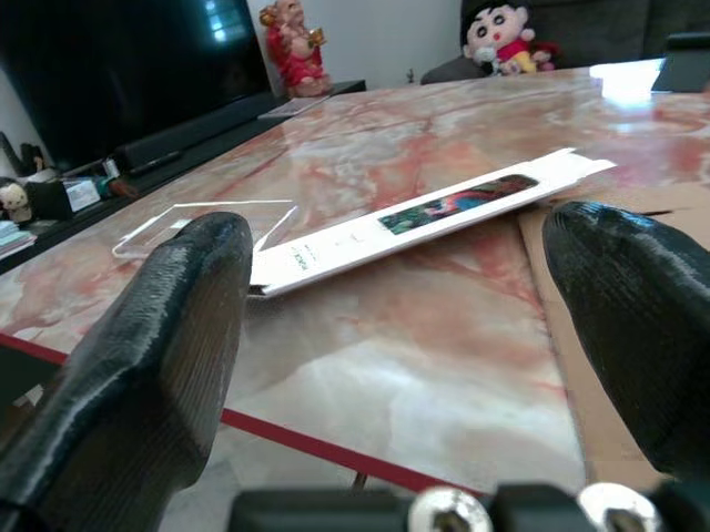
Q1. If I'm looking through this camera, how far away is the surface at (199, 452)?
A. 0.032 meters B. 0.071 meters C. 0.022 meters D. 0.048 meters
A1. B

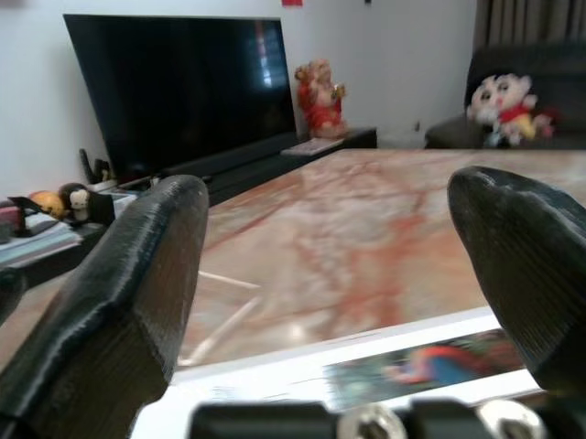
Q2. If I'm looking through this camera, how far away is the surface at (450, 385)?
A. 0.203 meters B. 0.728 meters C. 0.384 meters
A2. A

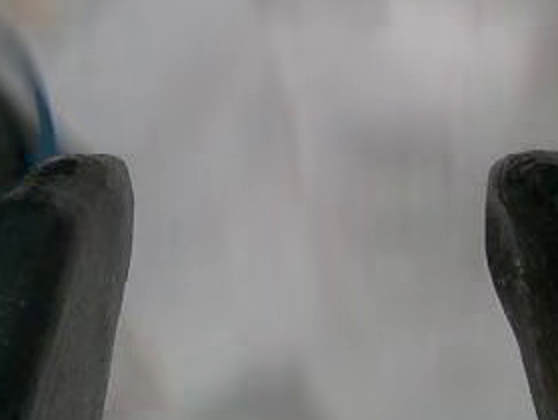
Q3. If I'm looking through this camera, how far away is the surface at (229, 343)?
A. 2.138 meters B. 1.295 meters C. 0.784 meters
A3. C

